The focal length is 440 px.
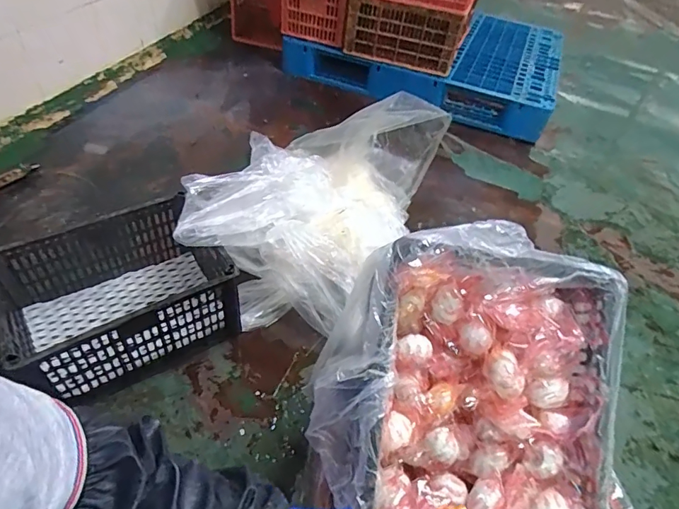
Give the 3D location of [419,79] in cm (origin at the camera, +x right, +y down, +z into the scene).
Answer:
(32.6, -71.8, 183.2)

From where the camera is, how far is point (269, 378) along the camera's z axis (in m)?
1.034

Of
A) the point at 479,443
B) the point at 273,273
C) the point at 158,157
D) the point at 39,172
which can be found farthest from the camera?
the point at 158,157

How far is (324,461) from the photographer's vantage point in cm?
62.6

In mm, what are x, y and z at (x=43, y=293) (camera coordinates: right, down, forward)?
(-683, 89, 983)

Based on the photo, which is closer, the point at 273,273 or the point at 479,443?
the point at 479,443

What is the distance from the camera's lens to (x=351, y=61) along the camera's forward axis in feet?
6.239

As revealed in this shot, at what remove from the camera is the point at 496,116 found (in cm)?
184.2

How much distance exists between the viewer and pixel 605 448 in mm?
576

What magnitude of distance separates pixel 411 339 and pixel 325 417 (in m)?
0.159

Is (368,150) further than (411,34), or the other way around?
(411,34)

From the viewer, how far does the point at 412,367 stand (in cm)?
62.4

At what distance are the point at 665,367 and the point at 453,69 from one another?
129.7 centimetres

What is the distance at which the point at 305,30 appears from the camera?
190.5 cm

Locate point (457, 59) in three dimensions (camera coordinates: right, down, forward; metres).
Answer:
(0.500, -0.828, 1.907)

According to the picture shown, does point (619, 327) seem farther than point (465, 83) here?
No

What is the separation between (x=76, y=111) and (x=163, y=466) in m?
1.657

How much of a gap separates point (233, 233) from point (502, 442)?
688mm

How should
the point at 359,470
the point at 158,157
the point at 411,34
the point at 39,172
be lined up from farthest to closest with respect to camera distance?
the point at 411,34
the point at 158,157
the point at 39,172
the point at 359,470

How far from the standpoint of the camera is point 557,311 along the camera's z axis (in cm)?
63.2

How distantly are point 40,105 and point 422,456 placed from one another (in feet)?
5.367

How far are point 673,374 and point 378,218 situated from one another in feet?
2.752

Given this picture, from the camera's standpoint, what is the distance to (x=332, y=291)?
1053mm
